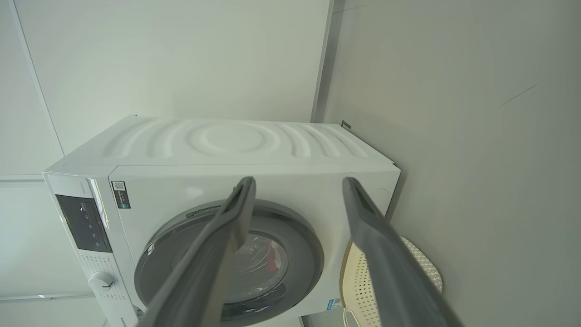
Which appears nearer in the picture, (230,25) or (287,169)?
(287,169)

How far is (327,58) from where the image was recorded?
109.3 cm

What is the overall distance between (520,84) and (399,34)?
16.60 inches

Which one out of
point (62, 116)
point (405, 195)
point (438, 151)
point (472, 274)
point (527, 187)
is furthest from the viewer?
point (62, 116)

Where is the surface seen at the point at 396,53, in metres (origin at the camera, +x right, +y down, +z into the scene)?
(0.336, -0.400, 0.706)

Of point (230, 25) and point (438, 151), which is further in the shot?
point (230, 25)

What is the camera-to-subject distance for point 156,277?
52.1 centimetres

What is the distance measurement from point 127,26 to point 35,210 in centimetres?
94.3

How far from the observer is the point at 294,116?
1104 mm

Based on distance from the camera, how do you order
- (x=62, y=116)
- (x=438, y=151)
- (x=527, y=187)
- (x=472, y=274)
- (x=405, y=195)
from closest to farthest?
(x=527, y=187), (x=472, y=274), (x=438, y=151), (x=405, y=195), (x=62, y=116)

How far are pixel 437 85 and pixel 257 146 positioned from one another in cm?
50.1

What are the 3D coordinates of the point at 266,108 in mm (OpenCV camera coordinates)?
(-111, -333, 1058)

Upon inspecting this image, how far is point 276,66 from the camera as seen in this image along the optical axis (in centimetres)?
98.9

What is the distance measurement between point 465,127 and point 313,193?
0.365 metres

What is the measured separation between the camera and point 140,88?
2.901 feet

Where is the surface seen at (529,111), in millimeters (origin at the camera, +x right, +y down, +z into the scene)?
(413, -117, 370)

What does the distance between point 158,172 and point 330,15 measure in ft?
3.139

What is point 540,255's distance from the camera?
0.342 metres

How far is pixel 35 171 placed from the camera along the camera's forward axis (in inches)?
35.02

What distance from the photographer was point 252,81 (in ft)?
3.248

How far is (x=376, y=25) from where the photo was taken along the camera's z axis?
809mm

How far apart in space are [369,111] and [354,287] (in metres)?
0.615

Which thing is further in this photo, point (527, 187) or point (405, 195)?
point (405, 195)
